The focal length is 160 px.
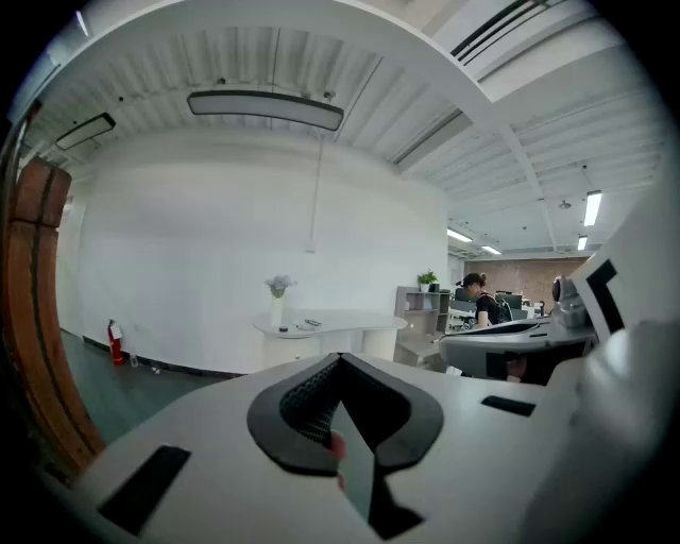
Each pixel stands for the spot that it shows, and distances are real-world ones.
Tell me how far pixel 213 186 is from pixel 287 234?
0.845 metres

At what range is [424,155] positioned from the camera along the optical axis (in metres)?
1.324

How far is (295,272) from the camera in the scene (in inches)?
55.09

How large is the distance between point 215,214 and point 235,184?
326 millimetres

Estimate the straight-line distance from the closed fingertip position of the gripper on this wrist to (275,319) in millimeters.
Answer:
893

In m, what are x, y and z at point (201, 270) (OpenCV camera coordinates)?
(-1.177, -0.031, 1.121)

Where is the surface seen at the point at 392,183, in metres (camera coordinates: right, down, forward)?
(0.643, -1.106, 1.753)

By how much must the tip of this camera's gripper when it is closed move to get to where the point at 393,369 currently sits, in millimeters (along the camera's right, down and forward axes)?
(23, 2, -27)

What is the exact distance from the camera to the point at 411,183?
186.3 cm

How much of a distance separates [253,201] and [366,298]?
142.3 centimetres

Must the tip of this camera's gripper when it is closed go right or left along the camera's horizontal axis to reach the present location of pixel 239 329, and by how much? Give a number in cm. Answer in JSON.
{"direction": "left", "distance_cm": 88.3}

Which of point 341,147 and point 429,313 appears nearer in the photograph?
point 341,147

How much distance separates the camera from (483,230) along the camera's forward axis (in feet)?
10.584

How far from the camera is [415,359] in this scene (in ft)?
4.459

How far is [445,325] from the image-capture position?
1.911m

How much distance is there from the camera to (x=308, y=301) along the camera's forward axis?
144.0 centimetres

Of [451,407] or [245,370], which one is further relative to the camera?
[245,370]

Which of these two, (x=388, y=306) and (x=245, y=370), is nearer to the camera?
(x=245, y=370)

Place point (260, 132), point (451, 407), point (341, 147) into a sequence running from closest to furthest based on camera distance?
point (451, 407) < point (260, 132) < point (341, 147)

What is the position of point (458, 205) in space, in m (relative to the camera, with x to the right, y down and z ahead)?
(2.227, -1.288, 2.483)

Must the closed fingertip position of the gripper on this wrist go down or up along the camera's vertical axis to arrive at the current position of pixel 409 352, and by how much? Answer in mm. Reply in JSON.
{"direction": "down", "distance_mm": 731}

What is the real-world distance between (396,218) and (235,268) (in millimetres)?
1748

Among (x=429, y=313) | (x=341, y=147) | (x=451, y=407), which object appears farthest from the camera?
(x=429, y=313)

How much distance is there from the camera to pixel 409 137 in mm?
1303

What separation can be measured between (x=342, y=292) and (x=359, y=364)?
146.7 centimetres

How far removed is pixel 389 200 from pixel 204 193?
6.237ft

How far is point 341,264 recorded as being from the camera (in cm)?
154.0
